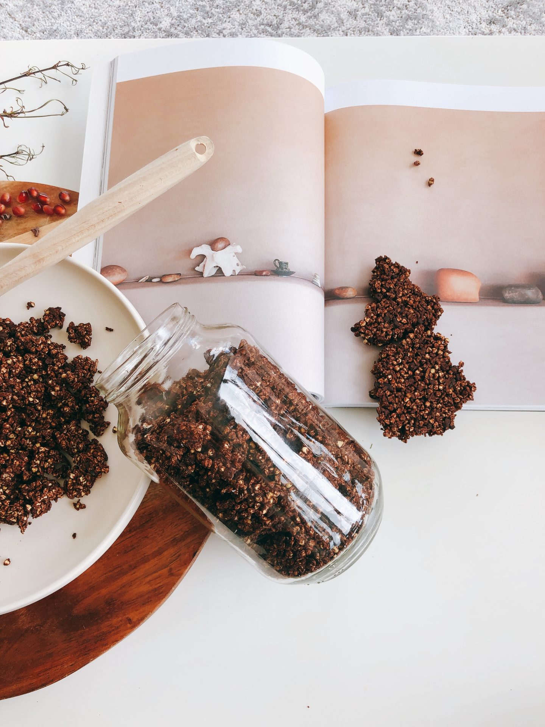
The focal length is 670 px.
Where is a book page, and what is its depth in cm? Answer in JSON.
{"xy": [229, 191], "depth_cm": 45.4}
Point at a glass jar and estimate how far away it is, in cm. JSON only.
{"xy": [244, 448], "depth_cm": 35.9}
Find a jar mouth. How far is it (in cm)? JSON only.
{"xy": [146, 353], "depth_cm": 35.0}
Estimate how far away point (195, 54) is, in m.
0.463
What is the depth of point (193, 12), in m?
0.556
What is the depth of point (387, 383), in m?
0.439
